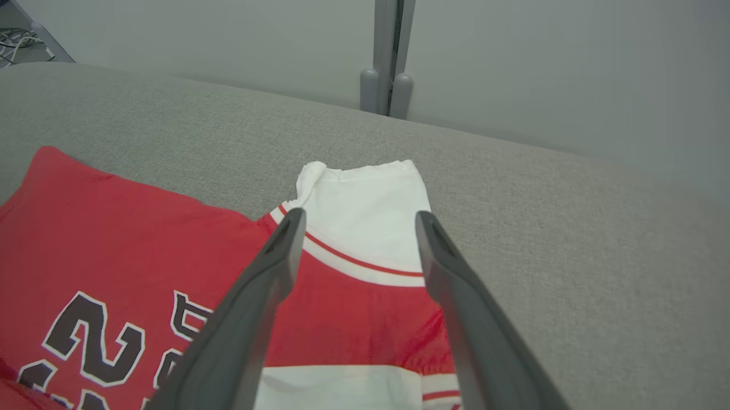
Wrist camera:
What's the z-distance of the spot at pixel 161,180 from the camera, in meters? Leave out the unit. 0.261
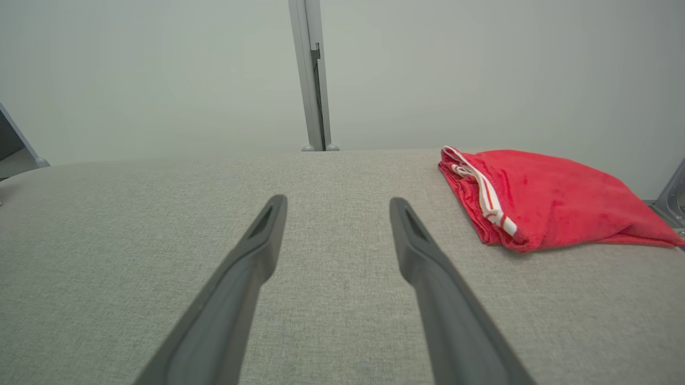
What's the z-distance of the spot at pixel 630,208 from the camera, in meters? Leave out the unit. 0.259
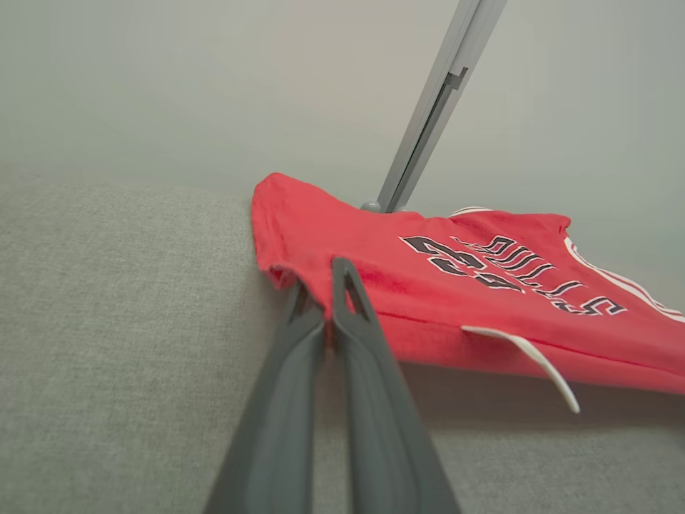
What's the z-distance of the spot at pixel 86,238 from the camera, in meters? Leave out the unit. 0.220
